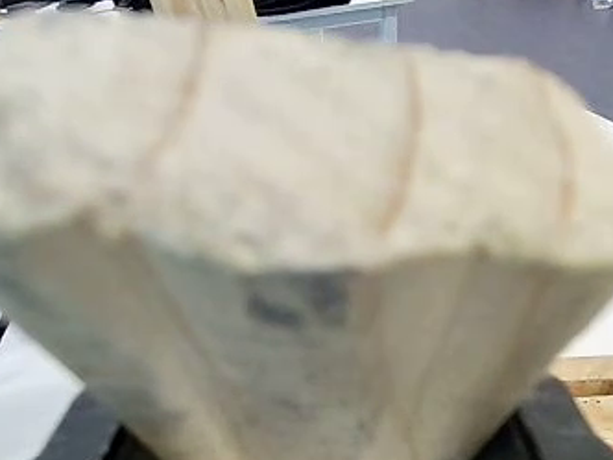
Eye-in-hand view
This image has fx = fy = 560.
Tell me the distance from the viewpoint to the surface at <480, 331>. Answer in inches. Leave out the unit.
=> 1.9
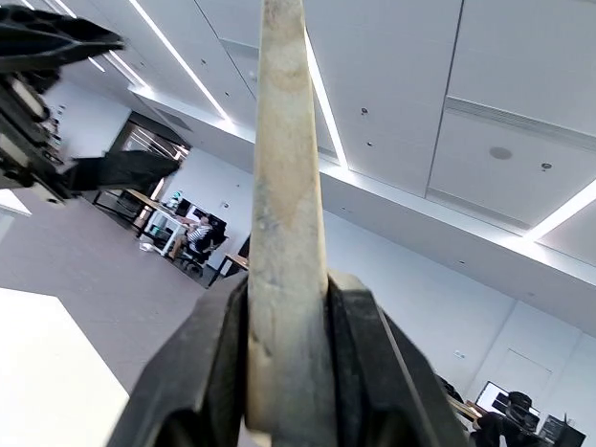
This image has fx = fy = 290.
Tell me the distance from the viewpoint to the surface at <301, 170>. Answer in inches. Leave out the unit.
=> 3.7
